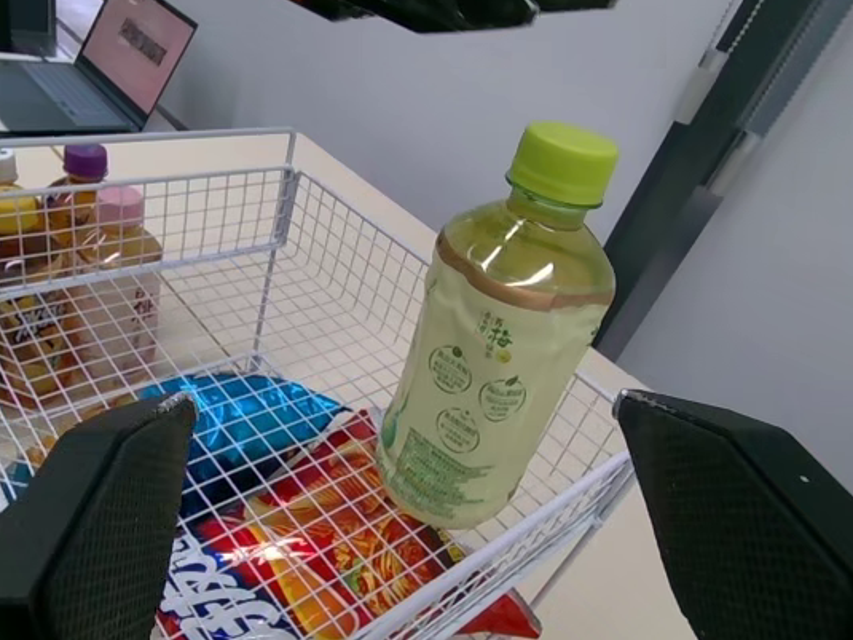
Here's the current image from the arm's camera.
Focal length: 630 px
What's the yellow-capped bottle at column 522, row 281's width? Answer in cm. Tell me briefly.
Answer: The yellow-capped bottle at column 522, row 281: about 5.6 cm.
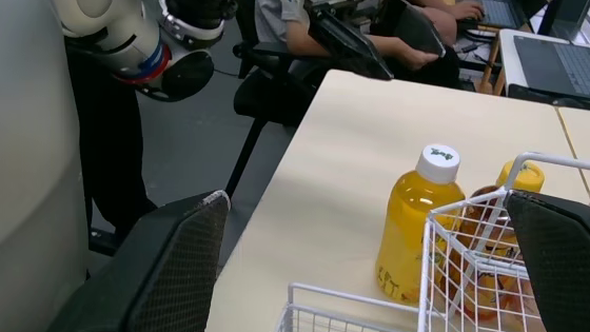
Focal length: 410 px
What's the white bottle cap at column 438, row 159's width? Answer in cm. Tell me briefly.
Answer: The white bottle cap at column 438, row 159: about 2.9 cm.
